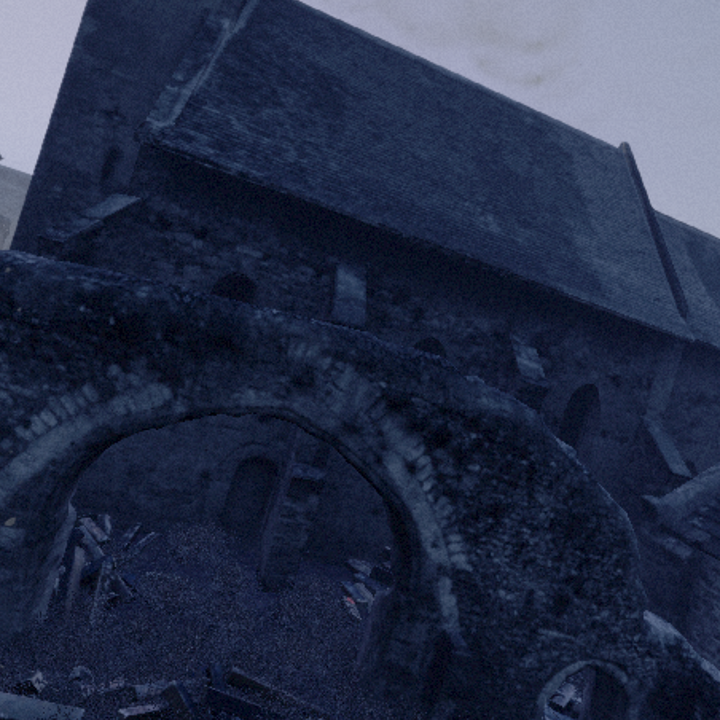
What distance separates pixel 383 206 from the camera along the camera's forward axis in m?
10.8

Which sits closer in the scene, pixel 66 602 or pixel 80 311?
pixel 80 311

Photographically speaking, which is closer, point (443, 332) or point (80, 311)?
point (80, 311)

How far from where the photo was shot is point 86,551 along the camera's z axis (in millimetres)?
8328

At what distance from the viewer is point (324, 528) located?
11.1 meters

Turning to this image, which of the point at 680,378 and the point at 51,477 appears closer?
the point at 51,477

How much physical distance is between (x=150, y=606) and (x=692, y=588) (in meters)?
10.2

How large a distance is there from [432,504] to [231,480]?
205 inches

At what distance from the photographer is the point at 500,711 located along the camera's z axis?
23.6 feet

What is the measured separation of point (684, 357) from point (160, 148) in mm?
13528

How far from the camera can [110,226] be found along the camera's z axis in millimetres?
8893

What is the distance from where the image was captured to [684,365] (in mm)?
13560

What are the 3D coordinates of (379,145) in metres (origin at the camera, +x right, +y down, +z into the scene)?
(0.47, -5.09, 11.83)

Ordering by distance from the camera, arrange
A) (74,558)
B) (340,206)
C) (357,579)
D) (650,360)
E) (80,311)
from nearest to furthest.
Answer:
(80,311)
(74,558)
(340,206)
(357,579)
(650,360)

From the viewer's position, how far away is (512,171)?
13536 mm

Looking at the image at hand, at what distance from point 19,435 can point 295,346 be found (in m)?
3.23

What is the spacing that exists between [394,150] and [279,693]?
10773mm

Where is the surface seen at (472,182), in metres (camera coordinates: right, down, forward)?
(2.82, -4.47, 12.55)

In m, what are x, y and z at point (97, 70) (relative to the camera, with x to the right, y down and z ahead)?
(-5.87, -6.50, 11.16)

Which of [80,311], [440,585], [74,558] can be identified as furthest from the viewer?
[74,558]

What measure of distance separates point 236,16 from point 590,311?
11023mm

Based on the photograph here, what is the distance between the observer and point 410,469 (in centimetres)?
660

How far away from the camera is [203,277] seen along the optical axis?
32.5 ft
